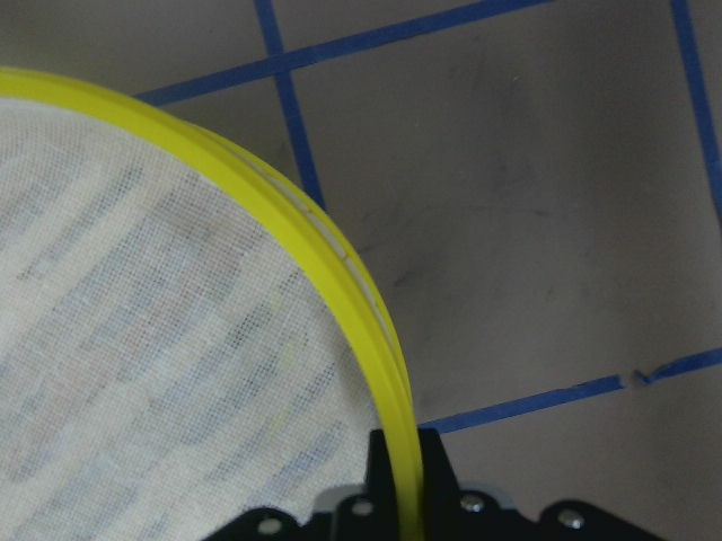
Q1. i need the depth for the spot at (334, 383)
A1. That's 6.6 inches.

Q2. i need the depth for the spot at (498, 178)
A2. That's 12.3 inches.

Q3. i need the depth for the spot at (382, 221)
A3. That's 12.4 inches.

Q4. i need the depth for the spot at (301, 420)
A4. That's 6.9 inches.

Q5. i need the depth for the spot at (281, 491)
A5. That's 7.0 inches.

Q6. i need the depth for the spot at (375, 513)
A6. That's 4.3 inches.

